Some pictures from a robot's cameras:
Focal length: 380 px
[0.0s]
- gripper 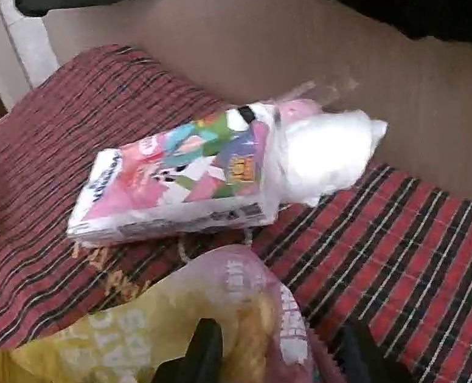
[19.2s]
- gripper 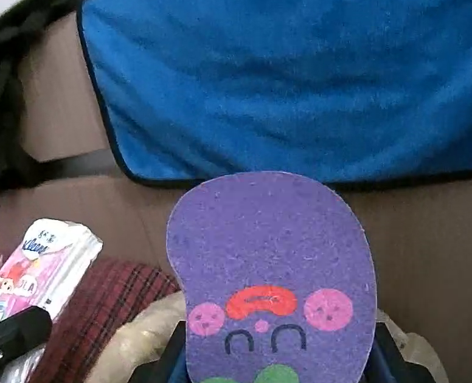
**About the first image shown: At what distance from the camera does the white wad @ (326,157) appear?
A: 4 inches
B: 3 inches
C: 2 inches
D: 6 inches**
D

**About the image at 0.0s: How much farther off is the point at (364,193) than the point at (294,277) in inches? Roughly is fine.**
1 inch

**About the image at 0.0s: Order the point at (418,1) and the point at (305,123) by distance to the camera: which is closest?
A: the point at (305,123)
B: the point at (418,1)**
B

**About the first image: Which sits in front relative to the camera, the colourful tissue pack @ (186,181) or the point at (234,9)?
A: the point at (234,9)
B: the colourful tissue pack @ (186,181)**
B

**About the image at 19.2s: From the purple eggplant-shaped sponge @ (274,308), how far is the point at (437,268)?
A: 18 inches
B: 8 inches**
B

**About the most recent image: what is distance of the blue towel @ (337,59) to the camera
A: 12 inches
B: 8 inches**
B

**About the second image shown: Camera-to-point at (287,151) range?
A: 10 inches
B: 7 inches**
A

